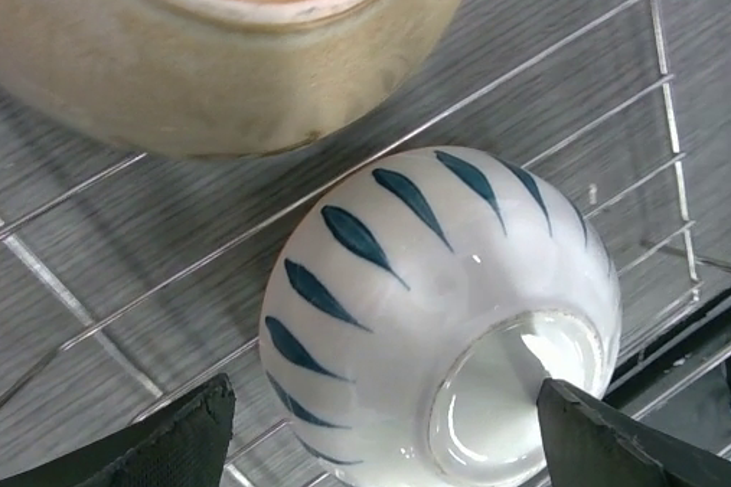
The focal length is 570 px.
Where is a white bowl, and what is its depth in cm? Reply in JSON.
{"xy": [441, 284], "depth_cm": 12.7}
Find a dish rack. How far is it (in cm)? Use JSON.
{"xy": [663, 189], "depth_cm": 24.3}
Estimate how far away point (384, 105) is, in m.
0.179
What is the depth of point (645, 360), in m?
0.291
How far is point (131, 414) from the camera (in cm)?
19.0
